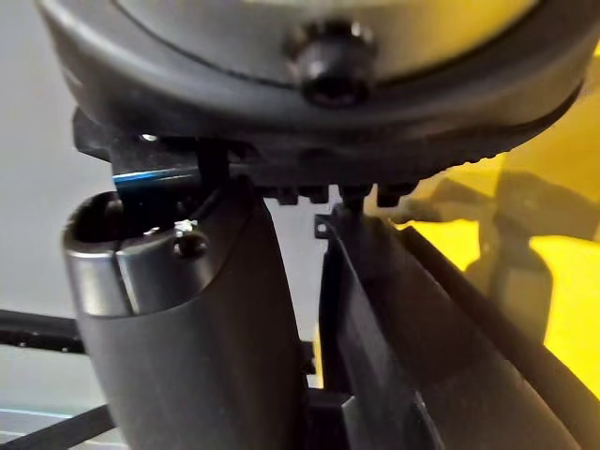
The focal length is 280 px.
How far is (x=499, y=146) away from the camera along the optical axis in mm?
70

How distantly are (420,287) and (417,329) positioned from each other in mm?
16

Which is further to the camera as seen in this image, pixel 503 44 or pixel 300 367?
pixel 300 367

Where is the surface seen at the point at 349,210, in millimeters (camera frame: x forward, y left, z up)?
(123, -19, 8)

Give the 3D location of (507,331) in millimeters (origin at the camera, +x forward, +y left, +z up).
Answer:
(94, -67, -34)

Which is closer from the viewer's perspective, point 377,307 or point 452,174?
point 377,307

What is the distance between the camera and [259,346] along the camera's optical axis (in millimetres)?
68

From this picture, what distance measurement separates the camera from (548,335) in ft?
0.291

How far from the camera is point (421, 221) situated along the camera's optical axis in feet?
0.472

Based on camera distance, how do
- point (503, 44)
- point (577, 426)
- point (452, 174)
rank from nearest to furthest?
point (503, 44)
point (577, 426)
point (452, 174)

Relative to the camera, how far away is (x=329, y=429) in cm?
8.5

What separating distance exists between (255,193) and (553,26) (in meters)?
0.069

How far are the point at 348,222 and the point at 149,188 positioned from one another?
7.1 cm

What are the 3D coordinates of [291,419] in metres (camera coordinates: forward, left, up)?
(0.078, 0.004, -0.053)

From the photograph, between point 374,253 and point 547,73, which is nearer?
point 547,73

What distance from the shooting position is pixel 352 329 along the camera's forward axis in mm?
87

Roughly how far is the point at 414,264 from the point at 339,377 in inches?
1.81

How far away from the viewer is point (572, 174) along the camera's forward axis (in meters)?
0.094

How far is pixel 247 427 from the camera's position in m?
0.065

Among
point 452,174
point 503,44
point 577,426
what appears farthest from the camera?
point 452,174

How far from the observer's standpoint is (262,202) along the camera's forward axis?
0.282ft

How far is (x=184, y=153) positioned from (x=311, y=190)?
4.6 cm

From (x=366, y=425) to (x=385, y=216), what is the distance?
0.121 m
